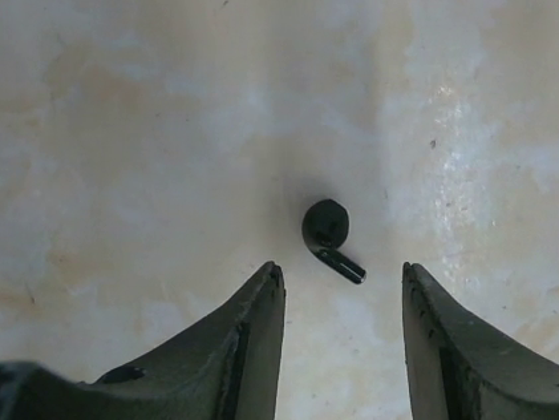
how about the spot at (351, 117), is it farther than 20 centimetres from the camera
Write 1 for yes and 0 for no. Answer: 0
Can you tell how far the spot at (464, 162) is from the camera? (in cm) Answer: 17.2
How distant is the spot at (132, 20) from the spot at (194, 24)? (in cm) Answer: 1.7
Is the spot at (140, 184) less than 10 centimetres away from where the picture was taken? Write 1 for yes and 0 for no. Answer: 0
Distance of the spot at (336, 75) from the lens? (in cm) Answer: 16.0
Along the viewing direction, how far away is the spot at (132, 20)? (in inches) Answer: 5.9
